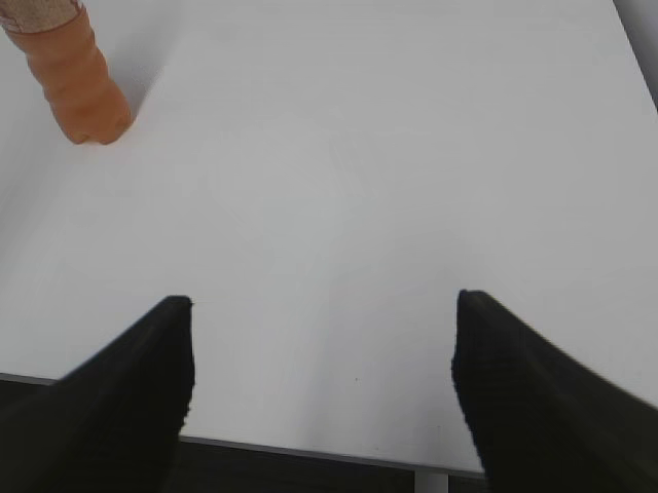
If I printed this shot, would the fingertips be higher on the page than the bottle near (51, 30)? no
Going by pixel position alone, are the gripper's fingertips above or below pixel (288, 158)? below
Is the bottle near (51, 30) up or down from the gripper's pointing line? up
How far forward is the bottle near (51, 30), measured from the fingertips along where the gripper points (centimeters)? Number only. 30.6
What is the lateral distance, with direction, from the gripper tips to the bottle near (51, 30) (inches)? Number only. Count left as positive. 7.7
